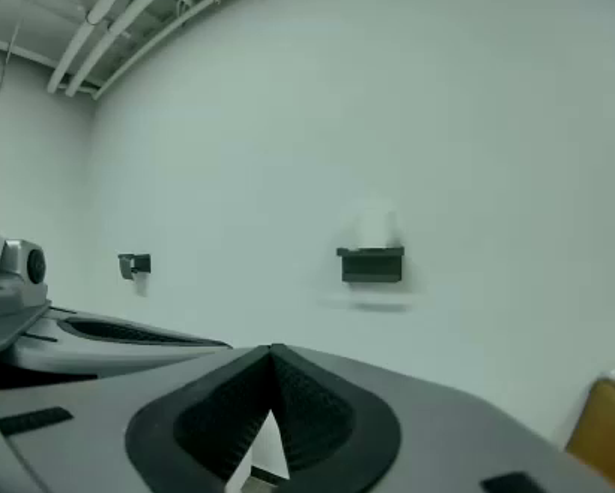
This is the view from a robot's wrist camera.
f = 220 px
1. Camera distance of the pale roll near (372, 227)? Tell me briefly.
In this image, the depth of the pale roll near (372, 227) is roughly 56.3 centimeters.
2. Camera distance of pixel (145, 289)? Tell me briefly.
In this image, the depth of pixel (145, 289) is roughly 101.4 centimeters.
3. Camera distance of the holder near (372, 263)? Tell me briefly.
In this image, the depth of the holder near (372, 263) is roughly 64.5 centimeters.
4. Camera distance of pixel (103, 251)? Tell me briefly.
In this image, the depth of pixel (103, 251) is roughly 119.7 centimeters.
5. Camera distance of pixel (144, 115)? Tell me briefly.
In this image, the depth of pixel (144, 115) is roughly 102.4 centimeters.
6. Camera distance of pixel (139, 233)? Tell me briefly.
In this image, the depth of pixel (139, 233) is roughly 102.4 centimeters.
